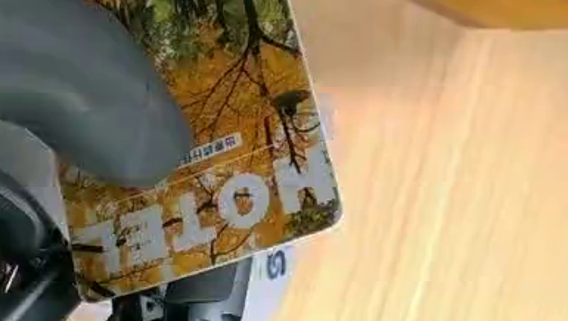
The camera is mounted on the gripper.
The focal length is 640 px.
Input: Let me know the depth of pixel 369,249.
A: 43.6 centimetres
B: 27.9 centimetres
Output: B
Input: Give me the depth of pixel 511,27.
A: 30.6 centimetres
B: 54.9 centimetres
Output: A
Input: distance from camera to pixel 418,261?
A: 61.4 centimetres
B: 29.8 centimetres
C: 126.3 centimetres
D: 259.9 centimetres
Output: B
